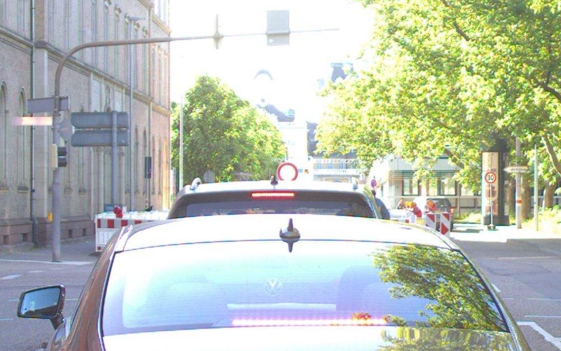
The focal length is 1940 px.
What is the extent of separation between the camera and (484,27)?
7203cm

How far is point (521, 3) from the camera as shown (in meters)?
66.6

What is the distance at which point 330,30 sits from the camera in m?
47.9

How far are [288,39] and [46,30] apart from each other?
10966 mm

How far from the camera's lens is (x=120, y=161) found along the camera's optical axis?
70089 millimetres

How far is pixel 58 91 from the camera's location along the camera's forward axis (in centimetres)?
5713

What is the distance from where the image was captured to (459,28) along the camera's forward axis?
75781mm

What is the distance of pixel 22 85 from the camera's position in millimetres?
52896

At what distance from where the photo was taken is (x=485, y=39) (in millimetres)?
67986

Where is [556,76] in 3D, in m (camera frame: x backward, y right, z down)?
(-75.47, 10.78, -3.86)

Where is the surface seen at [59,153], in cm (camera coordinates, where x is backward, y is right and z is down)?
(-5709, -645, -63)

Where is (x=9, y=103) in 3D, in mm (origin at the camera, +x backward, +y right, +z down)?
(-50682, -7018, -1849)

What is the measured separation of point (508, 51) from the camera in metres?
70.8
